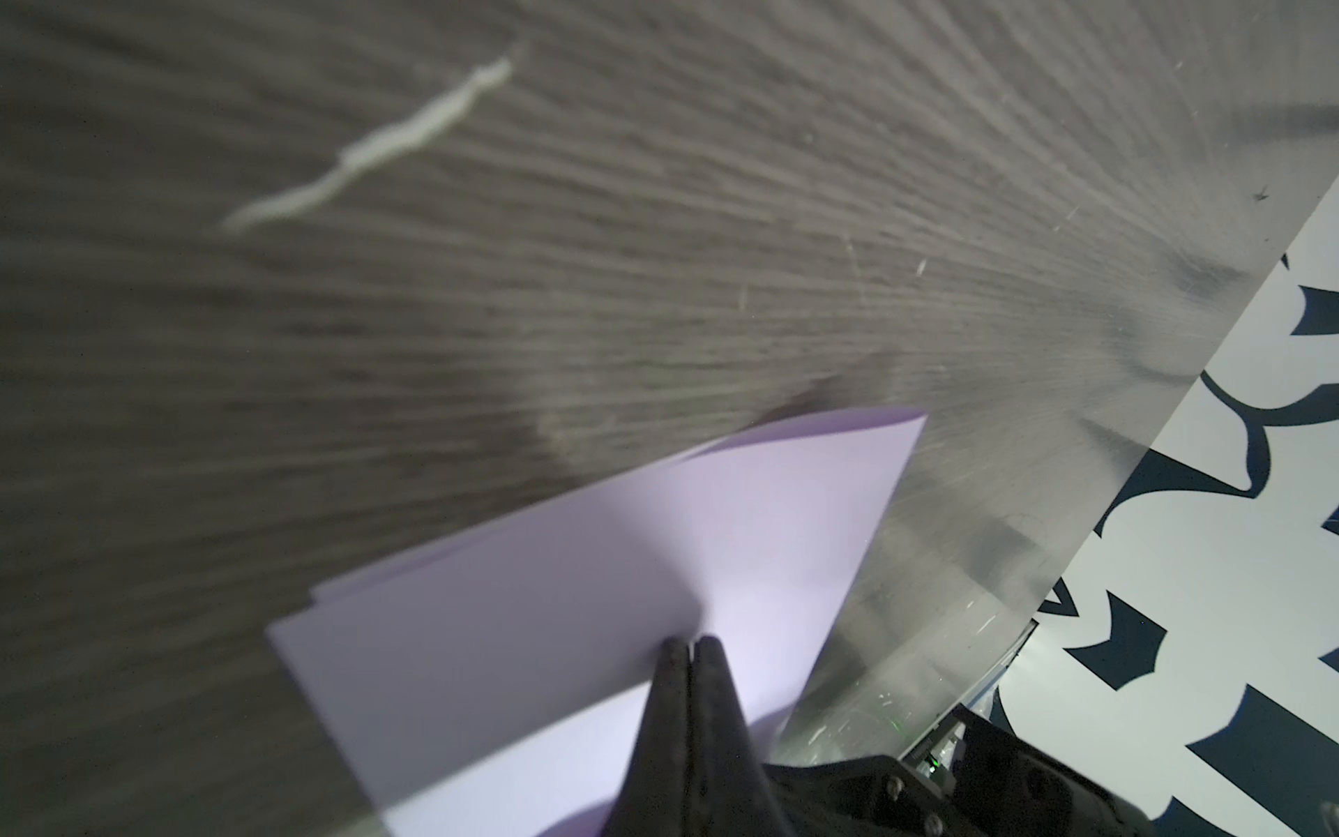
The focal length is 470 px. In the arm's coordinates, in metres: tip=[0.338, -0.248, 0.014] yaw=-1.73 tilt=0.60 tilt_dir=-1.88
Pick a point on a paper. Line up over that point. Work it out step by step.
Paper: pixel (471, 658)
Where the gripper would land: (671, 656)
Gap right in the picture ≈ -0.032 m
Gap up in the picture ≈ 0.031 m
Picture right, in the arm's axes = (cos(yaw), sin(yaw)) = (cos(-1.73), sin(-1.73)) = (-0.159, -0.987)
Picture up, in the arm's axes = (-sin(yaw), cos(yaw)) = (0.987, -0.159)
Move = gap right × picture right + gap up × picture up = -0.032 × (-0.159, -0.987) + 0.031 × (0.987, -0.159) = (0.036, 0.027) m
Goal = tip + move = (0.338, -0.248) + (0.036, 0.027) = (0.374, -0.221) m
Distance to move = √(0.036² + 0.027²) = 0.045 m
Lined up before the move (within 0.02 m)? 0.045 ≥ 0.02, so no
